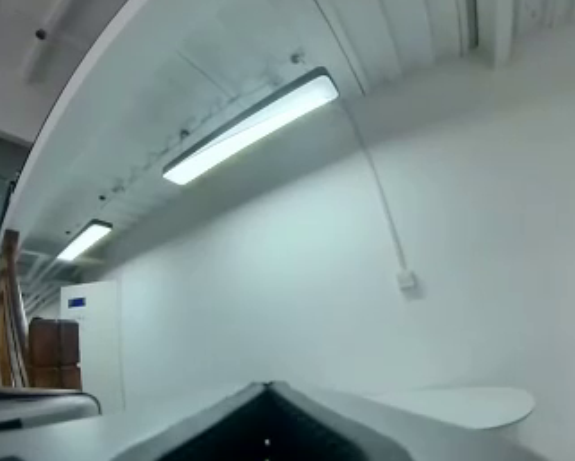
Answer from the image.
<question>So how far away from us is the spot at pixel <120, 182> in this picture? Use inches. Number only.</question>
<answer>80.7</answer>
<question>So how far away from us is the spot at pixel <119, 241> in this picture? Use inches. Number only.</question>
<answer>116.2</answer>
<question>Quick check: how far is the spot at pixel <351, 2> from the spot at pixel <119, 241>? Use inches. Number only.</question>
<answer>128.3</answer>
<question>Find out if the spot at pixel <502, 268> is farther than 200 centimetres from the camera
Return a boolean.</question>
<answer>False</answer>
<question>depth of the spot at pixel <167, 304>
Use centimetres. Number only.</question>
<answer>222.7</answer>
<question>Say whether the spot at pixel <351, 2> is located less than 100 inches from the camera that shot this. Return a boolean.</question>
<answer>True</answer>
